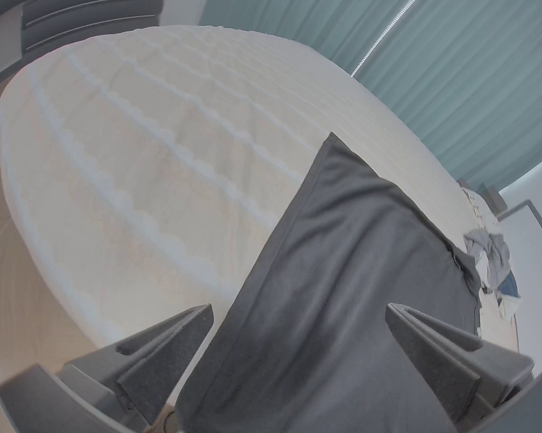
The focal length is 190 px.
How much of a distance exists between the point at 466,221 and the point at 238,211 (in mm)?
1022

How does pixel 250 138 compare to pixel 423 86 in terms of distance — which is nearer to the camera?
pixel 250 138

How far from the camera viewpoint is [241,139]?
22.0 centimetres

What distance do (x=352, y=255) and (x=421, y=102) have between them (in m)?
1.60

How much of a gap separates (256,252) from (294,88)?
1.309ft

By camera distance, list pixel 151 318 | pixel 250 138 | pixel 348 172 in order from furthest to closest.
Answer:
pixel 348 172, pixel 250 138, pixel 151 318

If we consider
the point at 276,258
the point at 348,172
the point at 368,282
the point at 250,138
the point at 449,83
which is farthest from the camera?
the point at 449,83

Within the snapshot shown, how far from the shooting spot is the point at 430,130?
108.6cm

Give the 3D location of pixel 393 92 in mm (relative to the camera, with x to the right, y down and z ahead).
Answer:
(903, -967, 1079)

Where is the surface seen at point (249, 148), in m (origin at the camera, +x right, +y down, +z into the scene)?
(-0.027, -0.081, 0.218)

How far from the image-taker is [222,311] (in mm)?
128

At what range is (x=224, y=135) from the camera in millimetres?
212

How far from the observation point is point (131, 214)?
0.13 m

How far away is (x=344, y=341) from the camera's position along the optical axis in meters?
0.14

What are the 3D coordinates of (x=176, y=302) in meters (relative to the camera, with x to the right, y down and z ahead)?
(-0.067, 0.059, 0.119)

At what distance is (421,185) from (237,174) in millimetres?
537

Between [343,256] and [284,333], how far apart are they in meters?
0.10

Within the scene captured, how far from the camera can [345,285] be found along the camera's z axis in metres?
0.17

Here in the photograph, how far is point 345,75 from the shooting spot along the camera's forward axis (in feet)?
2.86

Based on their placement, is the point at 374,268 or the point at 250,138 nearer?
the point at 374,268

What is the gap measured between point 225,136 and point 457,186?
4.866ft

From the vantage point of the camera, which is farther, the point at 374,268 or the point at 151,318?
the point at 374,268

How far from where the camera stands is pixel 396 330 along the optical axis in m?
0.06
